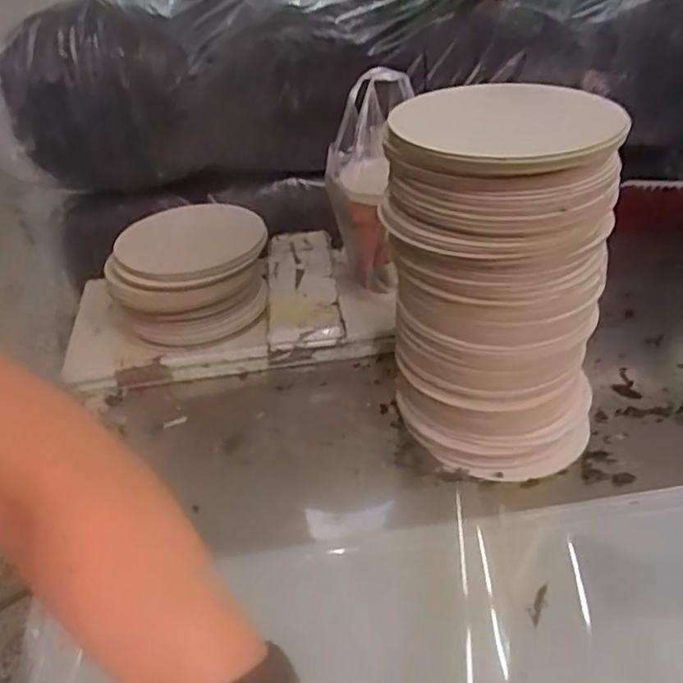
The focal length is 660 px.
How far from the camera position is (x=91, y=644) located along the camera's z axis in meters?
0.26

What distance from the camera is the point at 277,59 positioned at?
60.8 cm

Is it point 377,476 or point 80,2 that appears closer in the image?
point 377,476

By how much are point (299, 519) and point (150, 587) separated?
240 millimetres

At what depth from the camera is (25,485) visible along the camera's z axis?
24.5 cm

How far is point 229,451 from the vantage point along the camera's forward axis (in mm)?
559

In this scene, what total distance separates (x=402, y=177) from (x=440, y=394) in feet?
0.55

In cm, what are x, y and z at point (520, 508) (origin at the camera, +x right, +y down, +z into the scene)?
(13.1, 12.2, 48.0)

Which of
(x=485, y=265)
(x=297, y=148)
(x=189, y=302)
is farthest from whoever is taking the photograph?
(x=297, y=148)

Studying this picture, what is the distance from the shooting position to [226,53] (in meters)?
0.61

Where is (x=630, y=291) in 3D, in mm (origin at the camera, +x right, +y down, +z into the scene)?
(295, -52, 670)

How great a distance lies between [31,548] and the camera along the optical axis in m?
0.25

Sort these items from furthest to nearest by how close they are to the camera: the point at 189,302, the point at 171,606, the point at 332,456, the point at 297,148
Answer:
the point at 297,148 > the point at 189,302 > the point at 332,456 > the point at 171,606

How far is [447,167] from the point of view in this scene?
1.251 feet

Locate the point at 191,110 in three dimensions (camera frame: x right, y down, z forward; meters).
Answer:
(-0.151, -0.233, 0.660)

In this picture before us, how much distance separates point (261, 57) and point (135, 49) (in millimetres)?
129

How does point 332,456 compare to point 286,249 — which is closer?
point 332,456

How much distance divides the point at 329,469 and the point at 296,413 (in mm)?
78

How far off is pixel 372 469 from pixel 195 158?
1.290 ft

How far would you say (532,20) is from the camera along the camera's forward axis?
0.60 meters

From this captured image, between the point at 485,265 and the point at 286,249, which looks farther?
the point at 286,249

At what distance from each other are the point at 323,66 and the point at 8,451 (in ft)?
1.64

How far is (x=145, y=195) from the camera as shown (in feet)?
2.52
